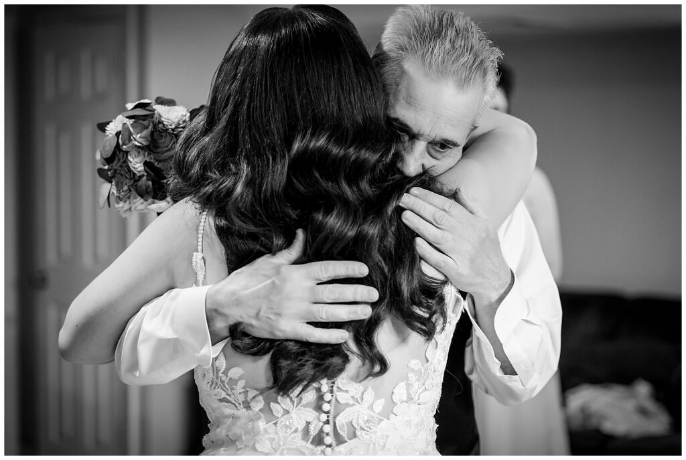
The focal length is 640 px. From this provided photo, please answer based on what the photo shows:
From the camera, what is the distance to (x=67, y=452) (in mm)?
3602

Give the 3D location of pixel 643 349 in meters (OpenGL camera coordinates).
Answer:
(1.85, -0.74, -3.96)

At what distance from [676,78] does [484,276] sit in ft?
13.4

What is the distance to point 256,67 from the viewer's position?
1.00 m

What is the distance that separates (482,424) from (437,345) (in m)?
1.31

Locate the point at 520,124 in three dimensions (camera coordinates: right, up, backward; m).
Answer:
(0.38, 0.23, -1.39)

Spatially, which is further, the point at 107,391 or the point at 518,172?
the point at 107,391

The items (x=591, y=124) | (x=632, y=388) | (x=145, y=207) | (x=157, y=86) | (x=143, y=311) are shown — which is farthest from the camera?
(x=591, y=124)

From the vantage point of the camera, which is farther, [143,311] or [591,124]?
[591,124]

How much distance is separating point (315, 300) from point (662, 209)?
4347 millimetres

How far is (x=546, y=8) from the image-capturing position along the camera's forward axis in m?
4.21

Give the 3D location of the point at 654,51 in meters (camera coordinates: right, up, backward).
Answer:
(2.19, 1.25, -4.51)

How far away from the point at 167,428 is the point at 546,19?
3.63 m

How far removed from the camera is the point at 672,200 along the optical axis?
4.60 meters

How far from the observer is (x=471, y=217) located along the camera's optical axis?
44.4 inches

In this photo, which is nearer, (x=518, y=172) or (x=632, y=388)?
(x=518, y=172)

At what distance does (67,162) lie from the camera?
345 centimetres

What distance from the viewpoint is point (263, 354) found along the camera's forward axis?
3.58ft

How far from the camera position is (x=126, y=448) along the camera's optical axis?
3.47m

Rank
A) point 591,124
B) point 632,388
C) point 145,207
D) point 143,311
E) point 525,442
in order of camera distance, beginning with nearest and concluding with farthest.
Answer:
point 143,311 < point 145,207 < point 525,442 < point 632,388 < point 591,124

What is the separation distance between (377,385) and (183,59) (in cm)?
246

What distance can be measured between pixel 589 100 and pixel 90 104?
3509 mm

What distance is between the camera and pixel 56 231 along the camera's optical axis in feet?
11.7
